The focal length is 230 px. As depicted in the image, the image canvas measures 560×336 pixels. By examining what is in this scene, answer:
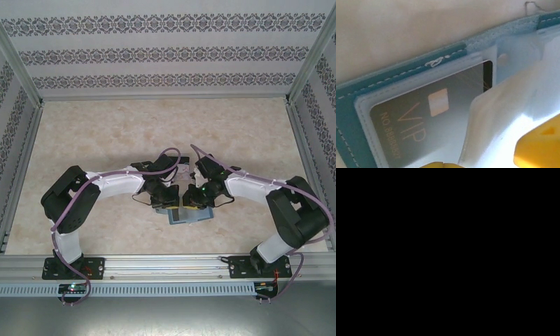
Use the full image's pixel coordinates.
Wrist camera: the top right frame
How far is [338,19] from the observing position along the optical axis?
6.6 centimetres

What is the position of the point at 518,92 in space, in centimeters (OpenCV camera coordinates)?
(3.3, 0.4, 11.0)

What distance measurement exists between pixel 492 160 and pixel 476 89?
3.8 centimetres

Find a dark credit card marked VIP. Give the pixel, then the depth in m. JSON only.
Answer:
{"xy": [428, 118], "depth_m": 0.093}

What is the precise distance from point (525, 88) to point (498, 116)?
0.021 meters

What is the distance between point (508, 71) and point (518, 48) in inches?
0.44

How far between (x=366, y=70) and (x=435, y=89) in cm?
2.7

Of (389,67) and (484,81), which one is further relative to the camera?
(484,81)

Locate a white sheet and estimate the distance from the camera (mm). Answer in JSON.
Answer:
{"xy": [506, 115], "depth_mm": 107}

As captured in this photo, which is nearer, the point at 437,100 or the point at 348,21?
the point at 348,21

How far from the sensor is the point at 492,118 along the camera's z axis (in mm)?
101

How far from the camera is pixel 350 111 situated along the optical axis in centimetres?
7.6

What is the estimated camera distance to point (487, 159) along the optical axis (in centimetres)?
11.0

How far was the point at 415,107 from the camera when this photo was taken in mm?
88

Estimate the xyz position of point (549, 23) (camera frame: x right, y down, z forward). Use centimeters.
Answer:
(5.0, -2.9, 11.3)

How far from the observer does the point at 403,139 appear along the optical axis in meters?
0.090

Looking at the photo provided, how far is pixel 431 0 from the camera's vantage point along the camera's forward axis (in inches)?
3.13

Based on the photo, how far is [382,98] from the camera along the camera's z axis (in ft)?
0.260

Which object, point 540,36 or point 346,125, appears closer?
point 346,125
